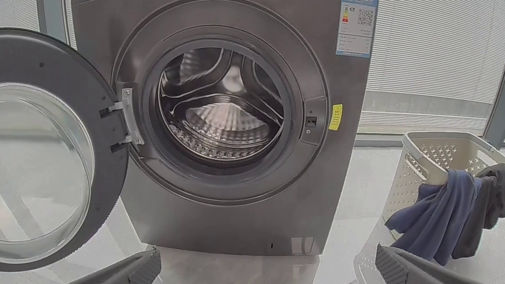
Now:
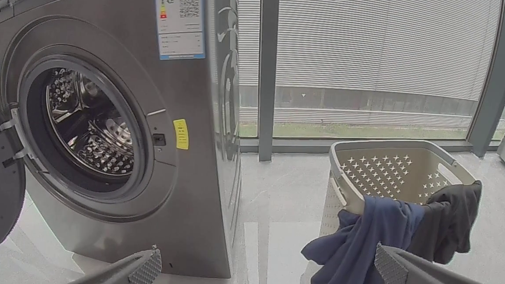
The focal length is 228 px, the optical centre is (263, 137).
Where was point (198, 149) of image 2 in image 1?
[345, 131]
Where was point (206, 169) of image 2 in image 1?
[345, 148]
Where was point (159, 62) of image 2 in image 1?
[333, 56]
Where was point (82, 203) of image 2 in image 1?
[191, 190]
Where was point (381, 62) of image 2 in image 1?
[416, 66]
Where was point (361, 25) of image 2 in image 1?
[402, 32]
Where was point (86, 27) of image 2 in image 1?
[263, 14]
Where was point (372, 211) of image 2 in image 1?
[454, 179]
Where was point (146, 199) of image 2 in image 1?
[274, 179]
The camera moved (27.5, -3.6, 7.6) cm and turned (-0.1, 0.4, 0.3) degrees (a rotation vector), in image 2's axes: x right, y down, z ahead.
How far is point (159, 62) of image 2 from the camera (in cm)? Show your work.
Match in image 1: (333, 56)
Lens distortion: too large to triangulate
Depth ~ 30.9 cm
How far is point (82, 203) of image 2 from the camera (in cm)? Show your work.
Match in image 1: (191, 190)
Lens distortion: too large to triangulate
Depth ~ 47.2 cm
